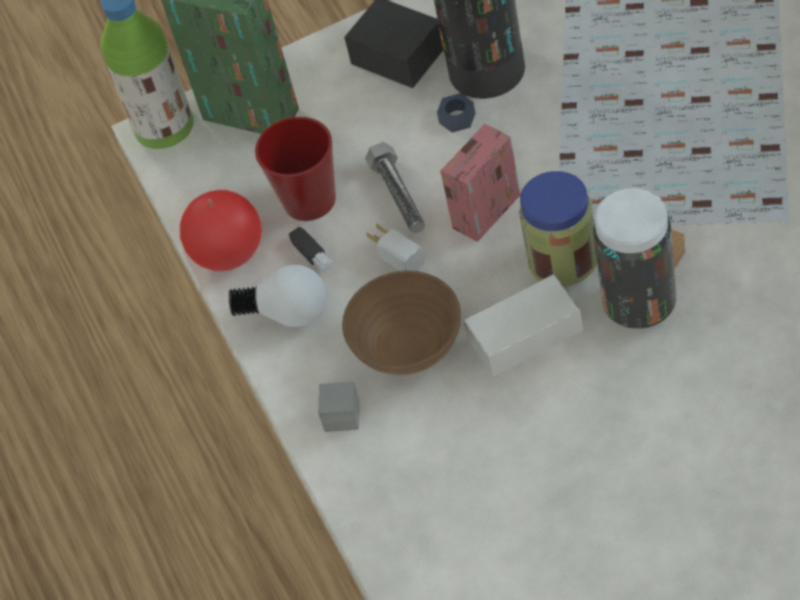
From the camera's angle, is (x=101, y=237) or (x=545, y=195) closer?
(x=545, y=195)

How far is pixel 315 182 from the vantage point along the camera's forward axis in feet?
6.220

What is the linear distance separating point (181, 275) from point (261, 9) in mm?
1038

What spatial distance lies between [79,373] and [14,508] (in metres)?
0.219

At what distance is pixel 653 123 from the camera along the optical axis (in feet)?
6.405

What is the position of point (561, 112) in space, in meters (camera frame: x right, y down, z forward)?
(0.155, -0.180, 1.978)

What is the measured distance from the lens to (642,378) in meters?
1.786

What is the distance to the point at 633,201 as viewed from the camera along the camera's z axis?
1741 mm

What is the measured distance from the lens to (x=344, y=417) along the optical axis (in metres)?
1.784

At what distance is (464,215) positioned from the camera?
1.878 metres

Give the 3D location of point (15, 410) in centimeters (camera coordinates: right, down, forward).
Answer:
(-52.3, 15.0, 280.5)

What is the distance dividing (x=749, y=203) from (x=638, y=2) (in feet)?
0.916

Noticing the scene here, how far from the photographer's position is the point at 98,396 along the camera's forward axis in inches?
110.12

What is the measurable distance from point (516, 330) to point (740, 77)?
37.0cm

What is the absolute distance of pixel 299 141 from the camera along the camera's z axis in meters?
1.938

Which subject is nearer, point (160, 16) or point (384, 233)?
point (384, 233)

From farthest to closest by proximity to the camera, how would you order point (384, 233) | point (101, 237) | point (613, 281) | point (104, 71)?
point (104, 71) → point (101, 237) → point (384, 233) → point (613, 281)
